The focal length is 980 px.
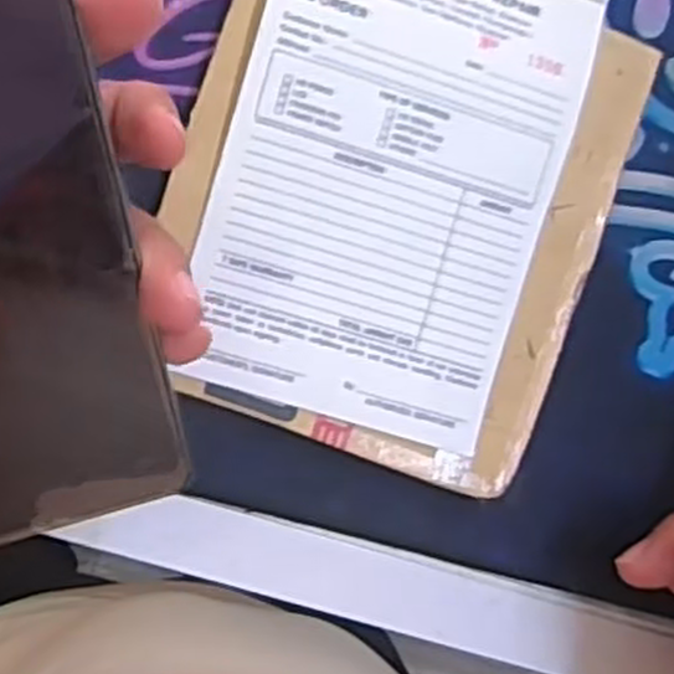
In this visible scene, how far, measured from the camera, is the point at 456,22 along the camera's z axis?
1.065 ft

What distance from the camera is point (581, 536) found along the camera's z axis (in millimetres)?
349

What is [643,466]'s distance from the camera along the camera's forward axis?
35.7 centimetres

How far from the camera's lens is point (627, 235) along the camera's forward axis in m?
0.35

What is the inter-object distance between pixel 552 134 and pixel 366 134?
0.06 meters

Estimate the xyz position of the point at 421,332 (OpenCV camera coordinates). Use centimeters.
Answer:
(2.6, -0.1, 32.7)

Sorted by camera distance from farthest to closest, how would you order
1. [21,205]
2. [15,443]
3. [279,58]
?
[279,58] > [15,443] > [21,205]

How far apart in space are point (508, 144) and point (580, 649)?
0.576 feet

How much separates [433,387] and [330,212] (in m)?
0.07

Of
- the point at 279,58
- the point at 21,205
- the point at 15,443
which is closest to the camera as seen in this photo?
the point at 21,205

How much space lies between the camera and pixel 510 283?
332mm

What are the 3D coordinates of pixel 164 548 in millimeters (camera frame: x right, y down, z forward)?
(-59, 71, 320)

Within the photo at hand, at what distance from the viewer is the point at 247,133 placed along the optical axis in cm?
31.2

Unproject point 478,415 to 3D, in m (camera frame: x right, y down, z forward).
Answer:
(0.045, 0.027, 0.329)

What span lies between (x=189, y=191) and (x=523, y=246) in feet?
0.36

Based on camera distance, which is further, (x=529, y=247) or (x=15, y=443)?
(x=529, y=247)

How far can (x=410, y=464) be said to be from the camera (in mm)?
324

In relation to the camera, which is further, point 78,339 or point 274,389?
point 274,389

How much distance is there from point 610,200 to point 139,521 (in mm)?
188

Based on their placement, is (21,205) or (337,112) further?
(337,112)

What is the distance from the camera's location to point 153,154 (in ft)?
0.77

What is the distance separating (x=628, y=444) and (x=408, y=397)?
0.282 feet

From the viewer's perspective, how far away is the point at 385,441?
0.32 metres
